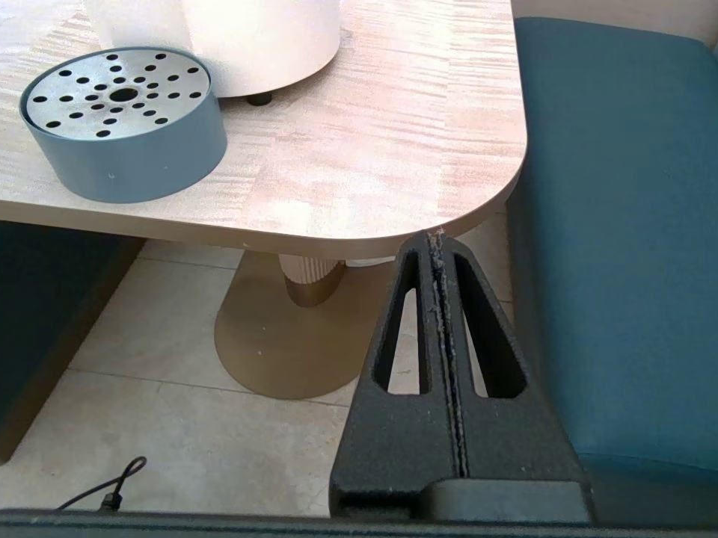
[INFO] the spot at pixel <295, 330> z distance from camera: 109 centimetres.
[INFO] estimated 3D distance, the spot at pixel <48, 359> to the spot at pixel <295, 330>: 48 centimetres.
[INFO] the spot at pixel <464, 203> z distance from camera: 33 centimetres.
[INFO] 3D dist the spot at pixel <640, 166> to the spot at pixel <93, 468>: 113 centimetres.
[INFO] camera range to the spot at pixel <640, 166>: 82 centimetres.
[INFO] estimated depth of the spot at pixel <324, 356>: 105 centimetres.
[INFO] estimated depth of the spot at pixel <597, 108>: 94 centimetres.
